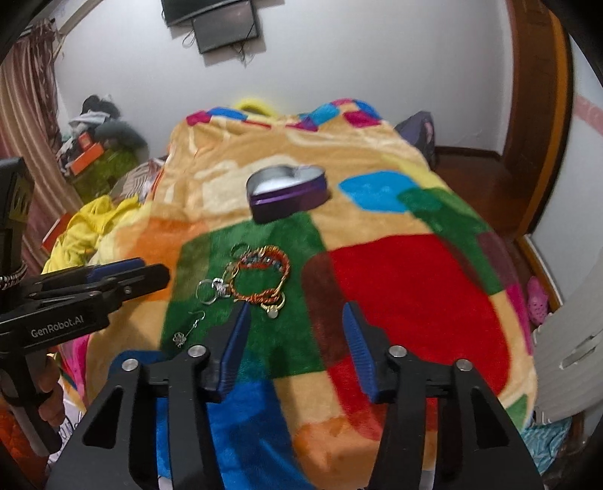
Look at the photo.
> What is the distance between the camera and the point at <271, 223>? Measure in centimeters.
25.6 centimeters
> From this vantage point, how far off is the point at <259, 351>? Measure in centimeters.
14.8 centimeters
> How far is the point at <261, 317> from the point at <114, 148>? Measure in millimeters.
1891 millimeters
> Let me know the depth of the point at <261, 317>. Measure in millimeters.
169 millimeters
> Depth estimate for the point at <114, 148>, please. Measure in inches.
48.9 inches
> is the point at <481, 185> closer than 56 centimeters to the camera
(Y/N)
N
